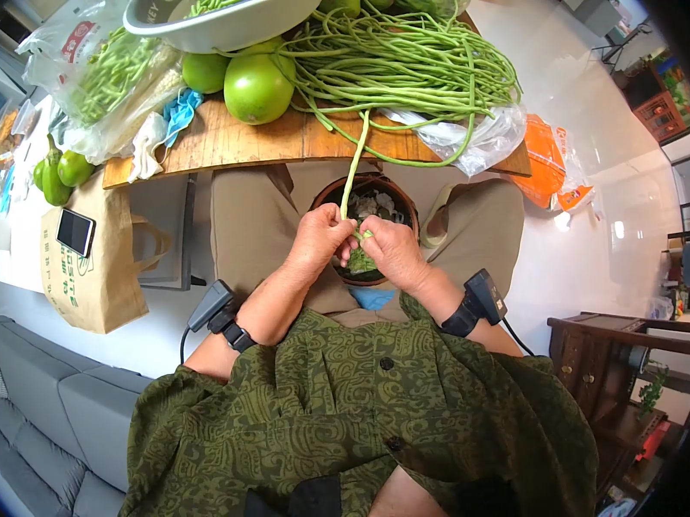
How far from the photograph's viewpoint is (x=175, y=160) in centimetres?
31.8

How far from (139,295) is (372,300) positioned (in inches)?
17.96

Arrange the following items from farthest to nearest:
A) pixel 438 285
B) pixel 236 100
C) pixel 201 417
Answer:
pixel 438 285
pixel 236 100
pixel 201 417

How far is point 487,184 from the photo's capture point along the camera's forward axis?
1.404 ft

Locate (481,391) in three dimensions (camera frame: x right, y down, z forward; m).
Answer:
(0.119, 0.113, 0.184)

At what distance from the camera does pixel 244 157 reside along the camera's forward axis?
0.326 m

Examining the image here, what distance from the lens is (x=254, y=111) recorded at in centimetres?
26.7

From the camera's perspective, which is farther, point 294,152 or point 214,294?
point 294,152

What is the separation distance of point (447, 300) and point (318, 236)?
18.4cm

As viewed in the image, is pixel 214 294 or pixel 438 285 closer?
pixel 214 294

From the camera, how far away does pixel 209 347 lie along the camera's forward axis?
0.912ft

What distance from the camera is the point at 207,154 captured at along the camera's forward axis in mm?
322

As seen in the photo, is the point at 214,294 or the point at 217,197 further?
the point at 217,197

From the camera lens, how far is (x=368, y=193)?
0.655 m

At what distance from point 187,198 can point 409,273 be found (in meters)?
0.685

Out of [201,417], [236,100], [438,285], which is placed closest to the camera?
[201,417]

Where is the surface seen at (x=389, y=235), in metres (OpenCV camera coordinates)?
(0.056, -0.029, 0.329)

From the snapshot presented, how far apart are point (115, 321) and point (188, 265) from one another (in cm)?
34.8

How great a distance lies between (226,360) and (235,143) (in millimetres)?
290

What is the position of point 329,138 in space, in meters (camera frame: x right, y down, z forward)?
(-0.018, -0.163, 0.334)

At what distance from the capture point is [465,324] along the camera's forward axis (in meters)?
0.312

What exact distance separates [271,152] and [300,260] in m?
0.154

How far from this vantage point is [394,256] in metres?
0.329
